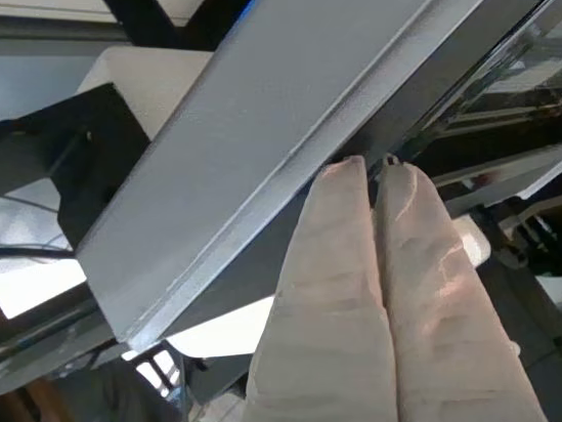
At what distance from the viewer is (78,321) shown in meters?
0.244

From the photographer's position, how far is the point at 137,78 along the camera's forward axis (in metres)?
0.282

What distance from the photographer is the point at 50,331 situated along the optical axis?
0.779ft

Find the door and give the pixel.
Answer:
(284, 74)

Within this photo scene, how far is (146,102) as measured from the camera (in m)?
0.279
